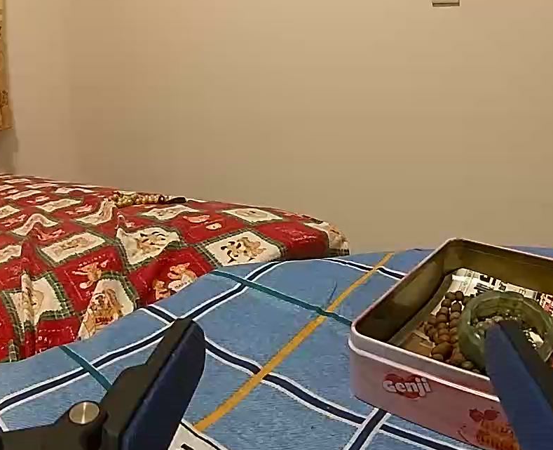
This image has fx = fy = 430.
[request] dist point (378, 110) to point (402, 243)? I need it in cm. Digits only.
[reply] 45
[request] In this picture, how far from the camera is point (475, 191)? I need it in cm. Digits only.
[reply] 122
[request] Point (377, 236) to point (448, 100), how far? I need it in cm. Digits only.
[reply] 52
